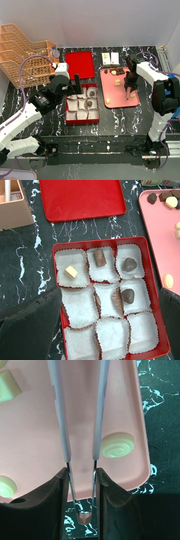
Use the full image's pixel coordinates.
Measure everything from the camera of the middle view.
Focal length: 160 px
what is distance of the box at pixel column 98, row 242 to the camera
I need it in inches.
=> 13.5 inches
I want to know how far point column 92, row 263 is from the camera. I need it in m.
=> 0.373 meters
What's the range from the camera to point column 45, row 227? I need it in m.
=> 0.390 meters
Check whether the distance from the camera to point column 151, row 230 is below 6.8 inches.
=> no
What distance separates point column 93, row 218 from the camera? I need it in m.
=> 0.402 meters
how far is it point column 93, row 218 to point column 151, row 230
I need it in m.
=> 0.155 meters
